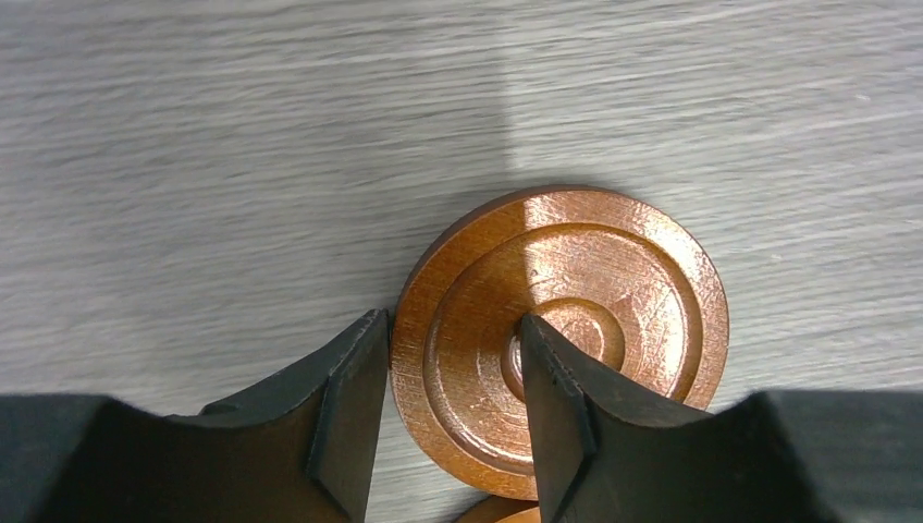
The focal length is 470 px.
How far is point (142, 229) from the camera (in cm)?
13.7
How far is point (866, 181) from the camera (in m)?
0.150
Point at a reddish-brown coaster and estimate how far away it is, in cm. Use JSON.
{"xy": [611, 283], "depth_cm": 14.3}
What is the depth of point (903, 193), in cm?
15.2
